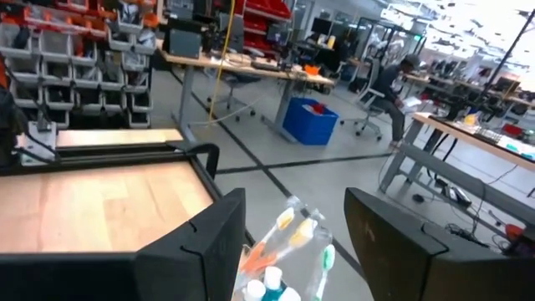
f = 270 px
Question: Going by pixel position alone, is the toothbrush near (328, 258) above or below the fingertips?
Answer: Below

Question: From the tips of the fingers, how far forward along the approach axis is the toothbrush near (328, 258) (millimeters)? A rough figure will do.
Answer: 172 mm

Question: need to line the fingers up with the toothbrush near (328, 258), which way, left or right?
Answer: Right

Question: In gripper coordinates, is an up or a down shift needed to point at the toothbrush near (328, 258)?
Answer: Down

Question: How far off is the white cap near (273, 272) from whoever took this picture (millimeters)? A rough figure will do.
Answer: 361 mm

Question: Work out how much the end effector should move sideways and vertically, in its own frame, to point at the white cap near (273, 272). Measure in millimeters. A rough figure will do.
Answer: Left: 4 mm / down: 223 mm

